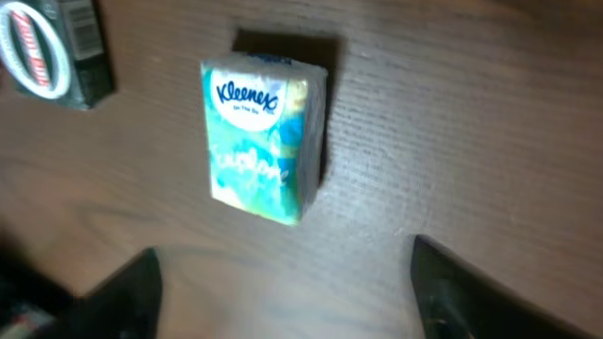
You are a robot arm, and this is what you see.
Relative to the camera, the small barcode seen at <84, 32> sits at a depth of 19 centimetres.
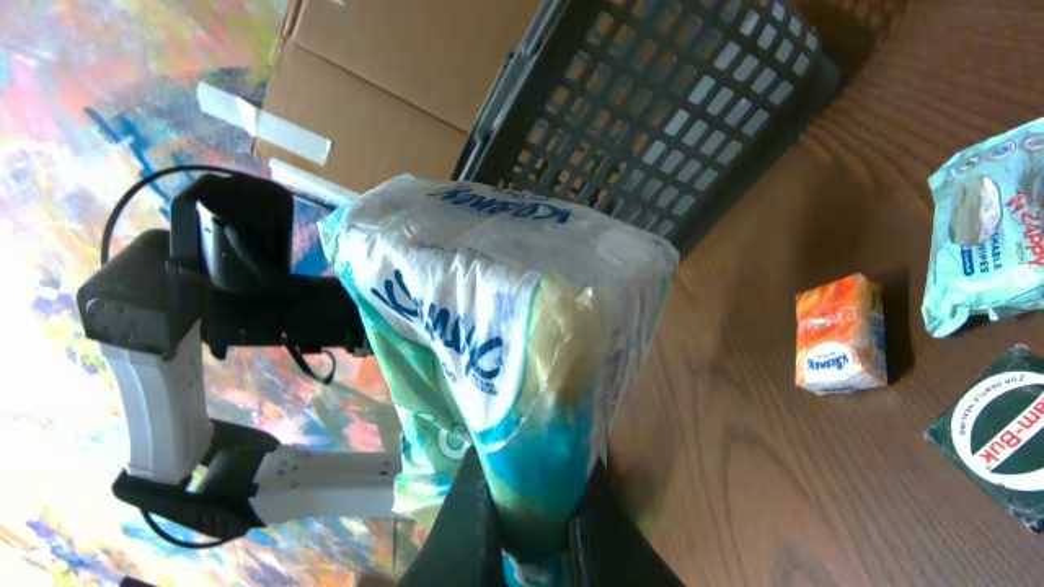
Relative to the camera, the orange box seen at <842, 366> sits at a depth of 34 centimetres.
